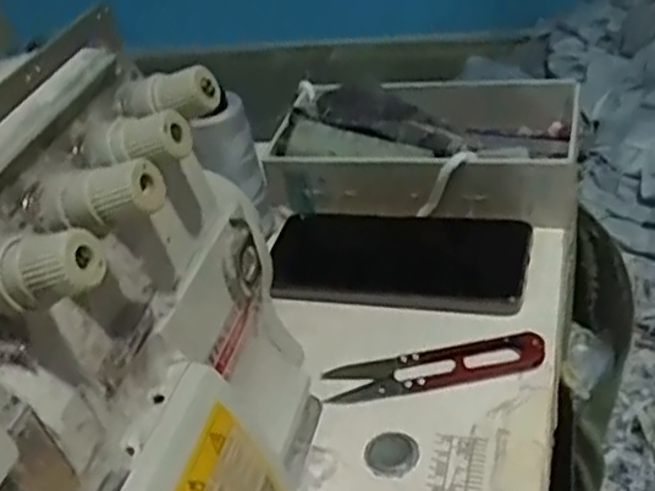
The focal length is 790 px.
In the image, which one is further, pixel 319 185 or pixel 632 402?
pixel 632 402

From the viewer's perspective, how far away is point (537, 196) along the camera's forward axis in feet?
1.67

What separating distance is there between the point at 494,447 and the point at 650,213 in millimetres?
1528

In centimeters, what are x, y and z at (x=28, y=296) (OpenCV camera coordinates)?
(-8.2, 1.4, 21.7)

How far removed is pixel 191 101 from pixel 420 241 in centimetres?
27.3

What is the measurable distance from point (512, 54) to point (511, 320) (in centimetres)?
224.4

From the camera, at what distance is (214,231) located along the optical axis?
0.35 meters

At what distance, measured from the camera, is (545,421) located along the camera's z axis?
40.1 cm

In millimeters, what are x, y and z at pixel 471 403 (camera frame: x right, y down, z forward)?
(74, 81, 408)

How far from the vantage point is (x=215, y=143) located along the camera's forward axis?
508 mm

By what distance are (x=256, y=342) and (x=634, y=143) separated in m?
1.71

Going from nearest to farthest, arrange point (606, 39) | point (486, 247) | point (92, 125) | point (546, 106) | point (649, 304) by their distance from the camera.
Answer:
point (92, 125)
point (486, 247)
point (546, 106)
point (649, 304)
point (606, 39)

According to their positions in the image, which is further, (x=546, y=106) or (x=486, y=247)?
(x=546, y=106)

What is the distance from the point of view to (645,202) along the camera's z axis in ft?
5.85

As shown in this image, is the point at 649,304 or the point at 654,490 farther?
the point at 649,304

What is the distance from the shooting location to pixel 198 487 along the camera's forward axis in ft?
0.94

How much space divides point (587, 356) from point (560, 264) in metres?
0.10

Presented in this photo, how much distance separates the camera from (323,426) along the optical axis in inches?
16.25

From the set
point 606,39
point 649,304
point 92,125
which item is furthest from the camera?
point 606,39

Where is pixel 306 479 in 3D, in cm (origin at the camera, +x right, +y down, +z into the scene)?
(-1.1, 11.5, 39.1)

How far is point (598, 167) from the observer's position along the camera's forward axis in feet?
6.11

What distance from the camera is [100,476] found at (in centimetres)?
26.0

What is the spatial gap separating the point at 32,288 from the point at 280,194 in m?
0.35
